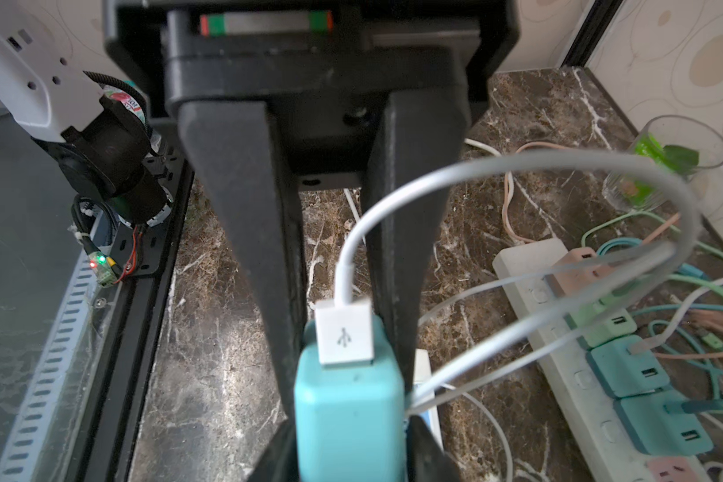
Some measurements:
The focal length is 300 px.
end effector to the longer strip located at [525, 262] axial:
0.245 meters
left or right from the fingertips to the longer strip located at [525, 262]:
Right
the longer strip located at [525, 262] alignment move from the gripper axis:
Right 0.198 meters and down 0.063 meters
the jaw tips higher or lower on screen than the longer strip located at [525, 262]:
Lower
